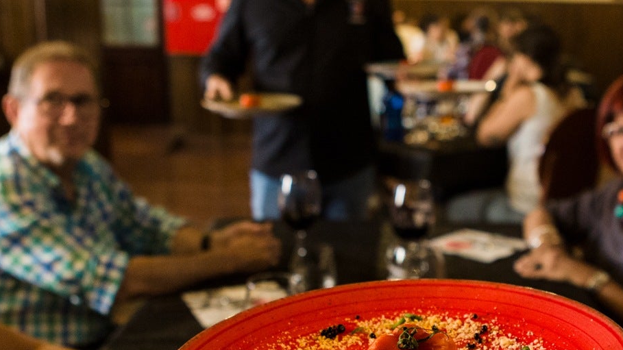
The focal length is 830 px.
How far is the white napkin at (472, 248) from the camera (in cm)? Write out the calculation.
Opposite edges: (433, 238), (514, 254)
Real size ≈ 24.5 cm
Size in the image = sqrt((514 - 433)^2 + (254 - 238)^2) = 83 px
Depth = focal length * real size / size in the image = 830 * 24.5 / 83 = 245.0 cm
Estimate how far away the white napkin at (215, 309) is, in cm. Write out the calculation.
Opposite edges: (183, 301), (247, 292)
Real size ≈ 15.4 cm
Size in the image = sqrt((247 - 183)^2 + (301 - 292)^2) = 65 px
Depth = focal length * real size / size in the image = 830 * 15.4 / 65 = 196.6 cm
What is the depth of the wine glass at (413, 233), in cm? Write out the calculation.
Opposite edges: (412, 180), (415, 278)
Real size ≈ 22.2 cm
Size in the image = sqrt((415 - 412)^2 + (278 - 180)^2) = 98 px
Depth = focal length * real size / size in the image = 830 * 22.2 / 98 = 188.0 cm
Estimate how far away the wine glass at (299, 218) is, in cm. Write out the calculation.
Opposite edges: (303, 171), (303, 257)
Real size ≈ 21.2 cm
Size in the image = 257 - 171 = 86 px
Depth = focal length * real size / size in the image = 830 * 21.2 / 86 = 204.6 cm
